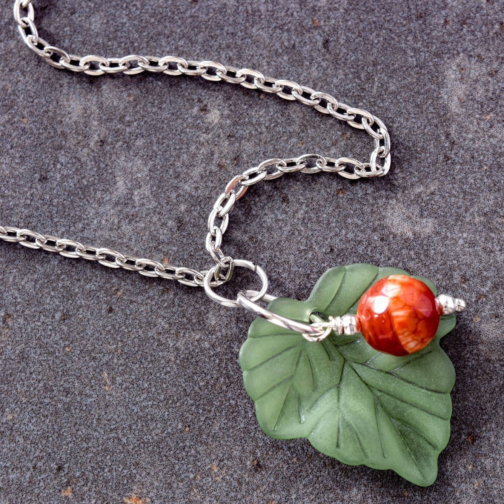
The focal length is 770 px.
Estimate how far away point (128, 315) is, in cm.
9.4
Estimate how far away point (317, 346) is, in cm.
8.8
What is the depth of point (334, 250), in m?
0.094
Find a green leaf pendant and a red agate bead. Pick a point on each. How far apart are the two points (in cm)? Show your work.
Green leaf pendant: at (351, 383), depth ≈ 8.7 cm
Red agate bead: at (398, 315), depth ≈ 8.1 cm
Difference across the image ≈ 0.9 cm
Depth difference = 8.7 - 8.1 = 0.6 cm
Total distance = sqrt(difference across the image^2 + depth difference^2) = sqrt(0.9^2 + 0.6^2) = 1.1 cm
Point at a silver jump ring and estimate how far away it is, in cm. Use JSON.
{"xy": [236, 301], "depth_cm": 8.9}
